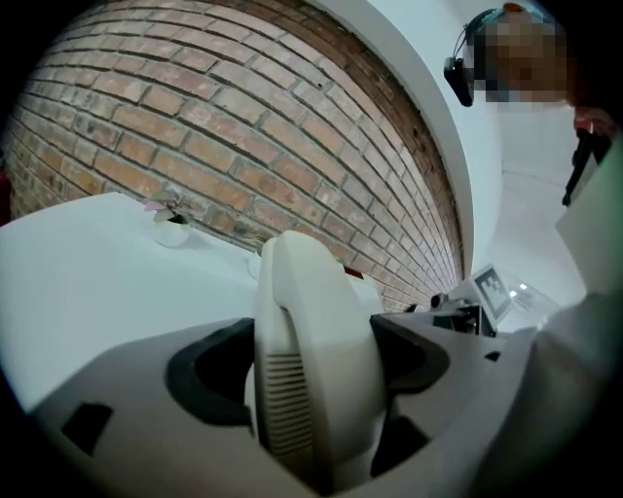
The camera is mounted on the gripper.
In this picture, how far from the camera is the spot at pixel 241,291 in metres? Round it. Tell me briefly.
=> Relative to the camera, the spot at pixel 241,291 sits at a depth of 0.20 m.
how far away is the spot at pixel 358,129 from the spot at pixel 318,120
Report lengths in metres. Round it. Tell me briefly.
=> Going straight from the spot at pixel 318,120 to the spot at pixel 358,129 covers 0.12 m.
Please report the distance between the lens and the spot at pixel 362,145. Report lengths in metres. Round it. Tell me briefly.
=> The distance between the lens and the spot at pixel 362,145 is 0.34 m.
Work out how far the spot at pixel 381,117 is from the camera's viewpoint. Report lengths in metres. Round it. Tell me briefly.
=> Along the camera's viewing axis, the spot at pixel 381,117 is 0.32 m out.
